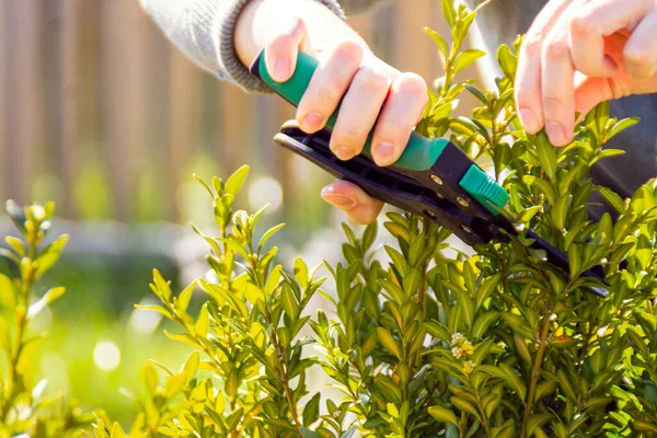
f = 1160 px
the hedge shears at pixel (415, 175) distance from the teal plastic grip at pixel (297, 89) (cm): 7.8
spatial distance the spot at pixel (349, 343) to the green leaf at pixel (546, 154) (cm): 14.3
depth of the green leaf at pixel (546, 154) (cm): 57.5
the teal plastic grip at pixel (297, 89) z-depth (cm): 61.2
